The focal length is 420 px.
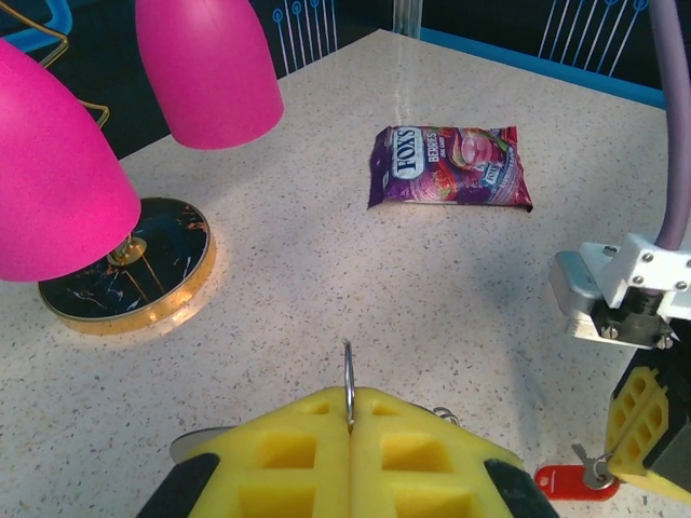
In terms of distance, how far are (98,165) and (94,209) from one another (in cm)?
2.2

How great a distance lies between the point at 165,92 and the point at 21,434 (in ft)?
0.86

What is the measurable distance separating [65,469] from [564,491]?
0.32 metres

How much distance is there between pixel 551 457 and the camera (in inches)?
10.60

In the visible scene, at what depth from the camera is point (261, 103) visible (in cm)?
27.2

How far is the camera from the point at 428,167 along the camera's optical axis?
430 mm

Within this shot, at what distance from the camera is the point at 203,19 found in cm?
23.0

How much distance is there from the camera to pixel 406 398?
0.30 meters

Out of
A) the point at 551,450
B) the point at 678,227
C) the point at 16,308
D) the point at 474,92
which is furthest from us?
the point at 474,92

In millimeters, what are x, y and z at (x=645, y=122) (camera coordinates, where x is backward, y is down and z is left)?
(-514, -168, -371)

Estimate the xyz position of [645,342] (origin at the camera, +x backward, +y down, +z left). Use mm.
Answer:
(-167, 34, -120)

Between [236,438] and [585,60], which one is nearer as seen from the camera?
[236,438]

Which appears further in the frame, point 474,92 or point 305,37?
point 305,37

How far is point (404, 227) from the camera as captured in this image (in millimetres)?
416

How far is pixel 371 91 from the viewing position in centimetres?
60.5

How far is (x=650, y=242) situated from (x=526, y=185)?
1.044 feet

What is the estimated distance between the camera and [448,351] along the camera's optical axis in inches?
12.77
